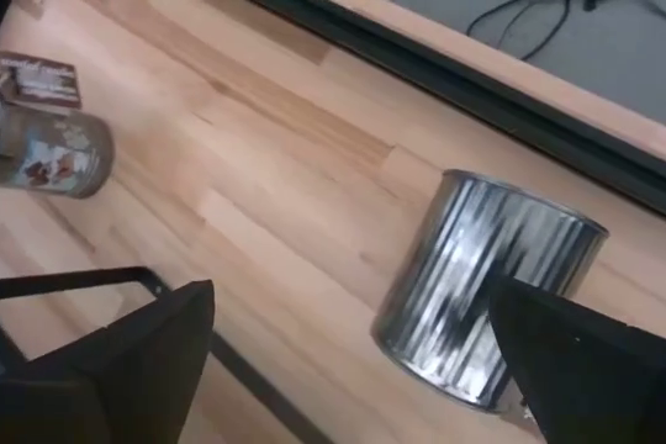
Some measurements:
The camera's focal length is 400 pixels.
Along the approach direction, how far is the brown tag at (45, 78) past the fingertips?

21.0 centimeters.

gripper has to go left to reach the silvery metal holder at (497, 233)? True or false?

false

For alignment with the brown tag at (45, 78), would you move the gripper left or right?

My answer: left.

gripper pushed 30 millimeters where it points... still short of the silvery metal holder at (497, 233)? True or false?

true

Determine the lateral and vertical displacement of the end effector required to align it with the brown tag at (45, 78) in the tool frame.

Shift 20.9 centimeters left and 5.4 centimeters up.

